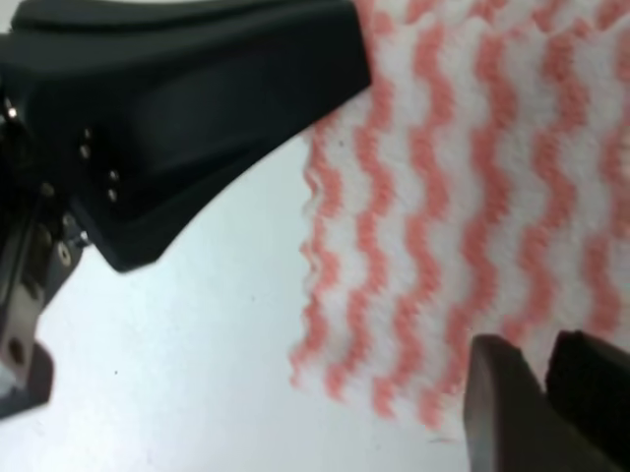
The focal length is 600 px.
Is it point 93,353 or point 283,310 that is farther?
point 93,353

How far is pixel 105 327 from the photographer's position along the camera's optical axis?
0.259 m

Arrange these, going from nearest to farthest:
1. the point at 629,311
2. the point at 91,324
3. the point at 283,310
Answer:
the point at 629,311 < the point at 283,310 < the point at 91,324

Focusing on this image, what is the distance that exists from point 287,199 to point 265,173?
1.2 centimetres

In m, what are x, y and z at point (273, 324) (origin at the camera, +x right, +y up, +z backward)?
(-0.011, -0.024, -0.205)

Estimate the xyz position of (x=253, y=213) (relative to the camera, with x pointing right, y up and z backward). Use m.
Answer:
(-0.017, 0.013, -0.201)

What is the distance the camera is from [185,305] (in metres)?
0.229

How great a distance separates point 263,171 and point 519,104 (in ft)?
0.272

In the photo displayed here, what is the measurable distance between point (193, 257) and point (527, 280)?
0.120 meters

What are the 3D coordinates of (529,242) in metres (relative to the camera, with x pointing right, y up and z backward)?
(0.055, 0.003, -0.149)

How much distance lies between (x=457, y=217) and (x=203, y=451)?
0.472 ft

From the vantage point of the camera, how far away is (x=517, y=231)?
0.150 metres

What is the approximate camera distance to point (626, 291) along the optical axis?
0.137 m

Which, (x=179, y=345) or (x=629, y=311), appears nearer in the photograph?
(x=629, y=311)

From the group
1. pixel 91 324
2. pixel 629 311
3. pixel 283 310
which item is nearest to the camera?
pixel 629 311

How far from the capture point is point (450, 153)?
0.155 m

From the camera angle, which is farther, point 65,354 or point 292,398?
point 65,354

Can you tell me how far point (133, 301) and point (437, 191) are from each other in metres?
0.141

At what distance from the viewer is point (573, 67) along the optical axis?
0.136 meters

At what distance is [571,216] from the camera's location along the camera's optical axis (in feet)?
0.465

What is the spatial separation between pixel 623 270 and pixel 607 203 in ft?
0.052

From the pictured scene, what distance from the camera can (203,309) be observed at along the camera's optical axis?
0.733ft

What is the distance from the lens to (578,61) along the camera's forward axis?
0.136 m
